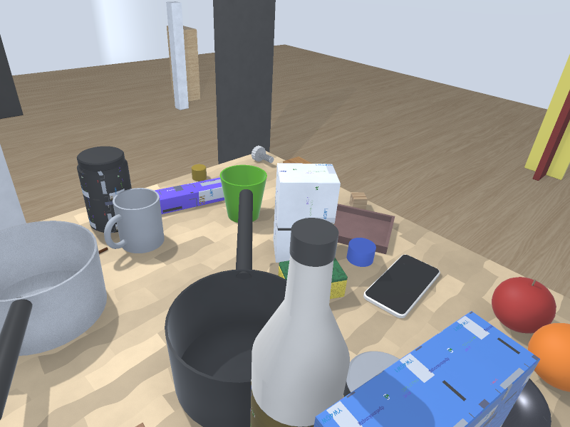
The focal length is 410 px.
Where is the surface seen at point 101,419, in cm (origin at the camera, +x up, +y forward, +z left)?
(-22.8, 45.6, 20.3)

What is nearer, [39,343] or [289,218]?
[39,343]

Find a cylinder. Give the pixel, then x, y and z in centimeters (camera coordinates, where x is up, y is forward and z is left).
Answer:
[199,172], at (9.2, 92.8, 19.3)

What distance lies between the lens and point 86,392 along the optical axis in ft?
1.584

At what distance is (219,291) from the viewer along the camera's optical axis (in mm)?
545

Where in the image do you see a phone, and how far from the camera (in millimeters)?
(402,285), 662 millimeters

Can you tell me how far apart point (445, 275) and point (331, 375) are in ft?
1.562

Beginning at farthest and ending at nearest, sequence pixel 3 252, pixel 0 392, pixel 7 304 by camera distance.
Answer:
pixel 3 252 → pixel 7 304 → pixel 0 392

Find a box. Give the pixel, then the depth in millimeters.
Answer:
(302,199), 644 millimeters

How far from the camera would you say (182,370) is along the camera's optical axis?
16.56 inches

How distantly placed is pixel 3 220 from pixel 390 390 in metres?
1.500

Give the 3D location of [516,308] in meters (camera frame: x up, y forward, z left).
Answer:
(-0.131, 0.567, -0.319)

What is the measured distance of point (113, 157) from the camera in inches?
27.56

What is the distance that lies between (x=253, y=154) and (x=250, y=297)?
539 mm

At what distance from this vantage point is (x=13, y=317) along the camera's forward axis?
443mm

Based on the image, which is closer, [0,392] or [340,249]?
[0,392]

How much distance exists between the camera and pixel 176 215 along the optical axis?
0.816 meters

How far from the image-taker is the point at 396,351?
0.560 meters

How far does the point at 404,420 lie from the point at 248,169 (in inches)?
24.88

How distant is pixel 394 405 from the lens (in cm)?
25.2
